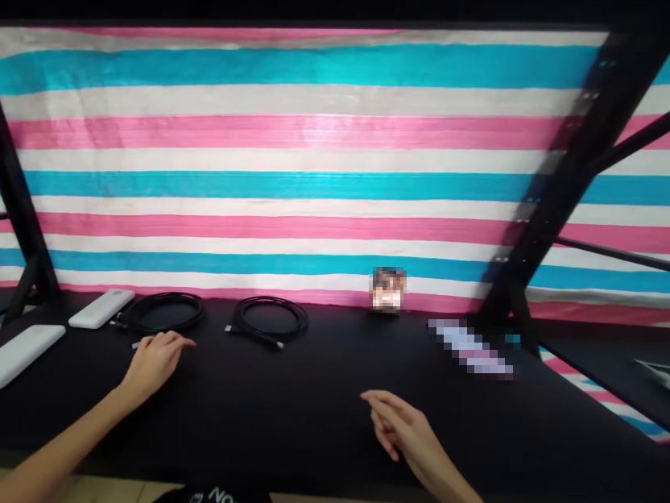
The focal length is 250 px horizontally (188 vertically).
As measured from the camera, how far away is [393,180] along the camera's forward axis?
22.87 inches

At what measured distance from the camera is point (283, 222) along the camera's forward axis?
570mm

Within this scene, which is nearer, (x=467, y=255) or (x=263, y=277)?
(x=263, y=277)

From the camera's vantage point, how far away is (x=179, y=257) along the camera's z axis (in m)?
0.549

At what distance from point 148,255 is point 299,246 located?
1.238ft

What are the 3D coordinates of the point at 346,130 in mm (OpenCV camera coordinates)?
(21, -298, 480)

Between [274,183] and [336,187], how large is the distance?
0.134m

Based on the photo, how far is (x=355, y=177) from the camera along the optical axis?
554 mm

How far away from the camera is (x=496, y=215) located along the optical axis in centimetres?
68.2

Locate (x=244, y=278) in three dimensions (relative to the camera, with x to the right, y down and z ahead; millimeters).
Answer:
(-226, 94, 612)

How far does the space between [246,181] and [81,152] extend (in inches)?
13.92

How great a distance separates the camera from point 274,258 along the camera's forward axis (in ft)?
2.023

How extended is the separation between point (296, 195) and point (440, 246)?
379 mm

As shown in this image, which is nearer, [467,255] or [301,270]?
[301,270]

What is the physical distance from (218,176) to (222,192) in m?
0.045

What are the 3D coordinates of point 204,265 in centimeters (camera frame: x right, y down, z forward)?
(-32.1, 5.2, 57.6)

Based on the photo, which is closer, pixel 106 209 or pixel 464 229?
pixel 106 209

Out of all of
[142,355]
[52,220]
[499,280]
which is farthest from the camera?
[499,280]

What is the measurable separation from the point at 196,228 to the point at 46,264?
1.372 feet

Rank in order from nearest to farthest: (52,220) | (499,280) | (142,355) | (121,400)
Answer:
(121,400) < (142,355) < (52,220) < (499,280)

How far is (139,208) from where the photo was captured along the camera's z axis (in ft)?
1.502

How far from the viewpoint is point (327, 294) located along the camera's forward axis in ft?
2.223

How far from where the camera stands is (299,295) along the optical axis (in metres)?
0.664
